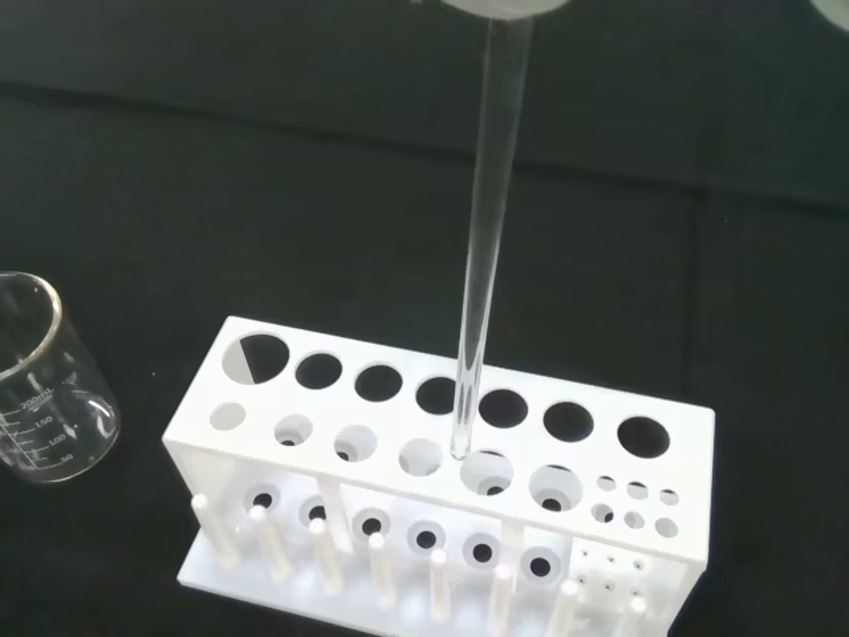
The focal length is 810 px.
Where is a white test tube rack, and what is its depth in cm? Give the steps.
Location: (571, 524)
Endpoints: (167, 449), (707, 553)
Span in the image = √((707 - 167)² + (553 - 449)²) = 550 px
True span ≈ 23.0 cm
Depth = focal length · true span / span in the image = 810 · 23.0 / 550 = 33.9 cm
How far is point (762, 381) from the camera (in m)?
0.473
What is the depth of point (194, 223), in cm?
56.5
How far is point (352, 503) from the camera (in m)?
0.421
